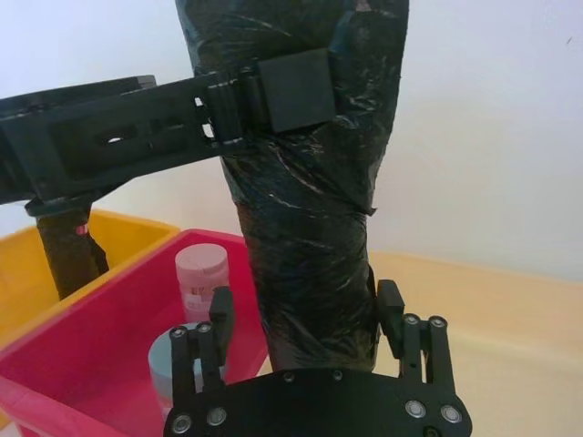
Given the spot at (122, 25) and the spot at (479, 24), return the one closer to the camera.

The spot at (479, 24).

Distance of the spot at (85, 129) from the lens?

8.0 centimetres.

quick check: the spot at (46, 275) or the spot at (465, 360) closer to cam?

The spot at (465, 360).

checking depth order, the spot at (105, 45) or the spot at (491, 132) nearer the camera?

The spot at (491, 132).

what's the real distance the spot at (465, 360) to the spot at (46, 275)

47.5 centimetres.

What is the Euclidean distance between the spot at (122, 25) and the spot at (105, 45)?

4.3 centimetres.

